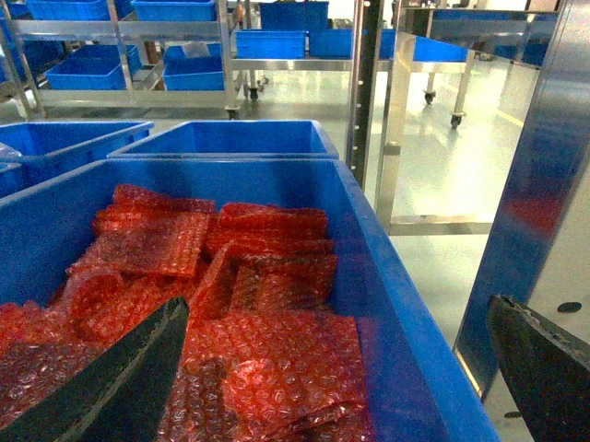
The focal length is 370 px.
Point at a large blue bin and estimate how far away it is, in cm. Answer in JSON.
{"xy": [197, 138], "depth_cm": 97.1}
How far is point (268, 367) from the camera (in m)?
0.236
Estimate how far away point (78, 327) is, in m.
0.298
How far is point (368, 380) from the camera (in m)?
0.248
